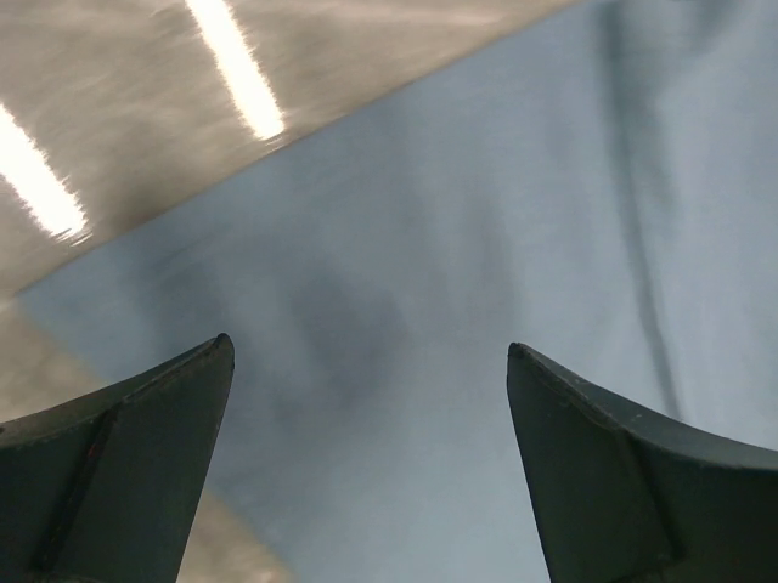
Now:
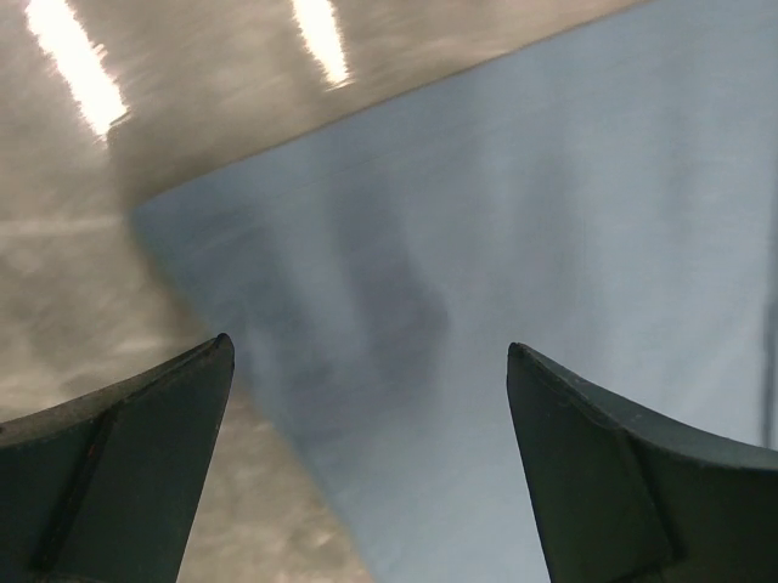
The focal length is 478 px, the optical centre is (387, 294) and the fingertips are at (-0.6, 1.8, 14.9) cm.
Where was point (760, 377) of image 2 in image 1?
[652, 356]
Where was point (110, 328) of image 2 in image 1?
[20, 402]
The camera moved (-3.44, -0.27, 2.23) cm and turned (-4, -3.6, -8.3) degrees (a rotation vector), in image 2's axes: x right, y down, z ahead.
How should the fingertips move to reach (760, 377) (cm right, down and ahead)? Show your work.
In image 1: (652, 356)
Lens distortion: small
Without the rotation = (652, 356) rotated by (4, 3.6, 8.3) degrees = (680, 365)
Parallax in x = 680 - 760 = -80 px
Pixels from centre = 680 - 387 = 293 px
Depth = (focal length × move right - pixels from centre × move ahead) / parallax = (478 × (-3.44) - 293 × 2.23) / (-80) = (-1644.32 - 653.39) / (-80) = -2297.71 / (-80) = 28.7 cm
Right of the camera ≈ 22.8 cm
Down from the camera ≈ 5.0 cm
From the fingertips = (right, down, depth) - fingertips = (22.8, 5.0, 28.7) - (-0.6, 1.8, 14.9) = (23.4, 3.2, 13.8) cm
Between the fingers? no
